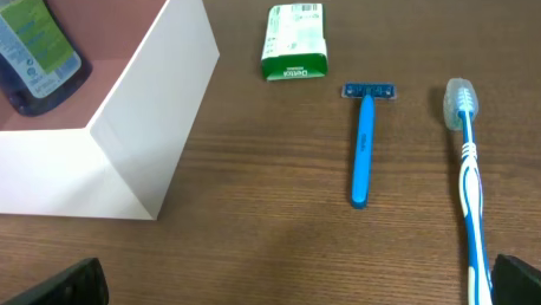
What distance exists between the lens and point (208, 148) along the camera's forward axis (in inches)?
12.09

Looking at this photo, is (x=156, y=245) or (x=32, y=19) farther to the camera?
(x=32, y=19)

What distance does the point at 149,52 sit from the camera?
253 mm

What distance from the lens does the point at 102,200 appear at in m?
0.254

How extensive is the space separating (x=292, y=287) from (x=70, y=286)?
0.159 meters

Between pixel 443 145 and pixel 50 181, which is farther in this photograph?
pixel 443 145

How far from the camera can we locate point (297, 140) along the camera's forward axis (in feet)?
0.973

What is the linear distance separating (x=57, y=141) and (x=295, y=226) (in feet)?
0.479

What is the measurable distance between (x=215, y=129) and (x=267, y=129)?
0.145 feet

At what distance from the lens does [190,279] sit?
0.783ft

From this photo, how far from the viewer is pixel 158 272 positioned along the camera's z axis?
0.245 meters

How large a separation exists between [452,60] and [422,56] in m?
0.026

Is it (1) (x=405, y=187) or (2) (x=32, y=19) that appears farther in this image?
(2) (x=32, y=19)

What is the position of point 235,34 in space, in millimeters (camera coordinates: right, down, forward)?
(-37, -126, 409)

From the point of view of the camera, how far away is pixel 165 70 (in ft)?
0.904

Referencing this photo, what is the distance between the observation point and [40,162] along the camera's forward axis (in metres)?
0.227

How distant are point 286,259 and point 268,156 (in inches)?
3.30

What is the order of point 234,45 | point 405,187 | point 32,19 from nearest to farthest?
point 405,187
point 32,19
point 234,45

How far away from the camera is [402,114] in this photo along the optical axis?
0.295m

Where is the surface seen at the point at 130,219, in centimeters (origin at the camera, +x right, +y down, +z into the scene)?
(-9.8, 4.7, 27.5)

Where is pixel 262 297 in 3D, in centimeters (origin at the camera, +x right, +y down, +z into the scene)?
(-0.4, 8.3, 22.4)

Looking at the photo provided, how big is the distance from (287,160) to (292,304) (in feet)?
0.342

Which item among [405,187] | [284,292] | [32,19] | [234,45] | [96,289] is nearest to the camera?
[96,289]
